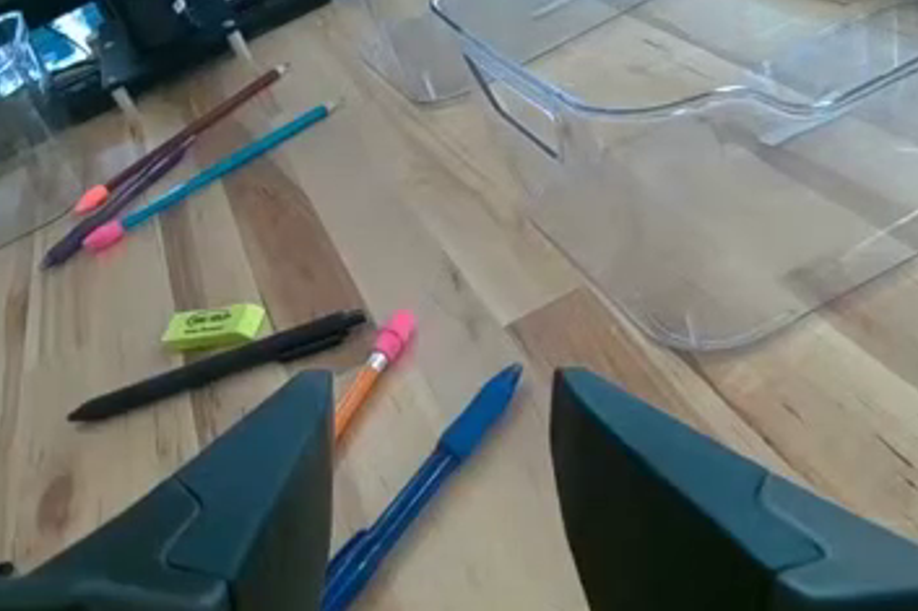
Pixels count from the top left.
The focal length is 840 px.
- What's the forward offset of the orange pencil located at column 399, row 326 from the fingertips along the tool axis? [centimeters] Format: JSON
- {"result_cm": 22.4}
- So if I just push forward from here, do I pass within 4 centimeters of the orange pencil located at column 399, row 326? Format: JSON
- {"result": false}
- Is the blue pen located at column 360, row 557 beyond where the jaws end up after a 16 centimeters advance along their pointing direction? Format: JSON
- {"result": false}
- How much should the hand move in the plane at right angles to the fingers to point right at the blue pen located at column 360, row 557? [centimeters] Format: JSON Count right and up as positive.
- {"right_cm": -1.5, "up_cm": -12.9}
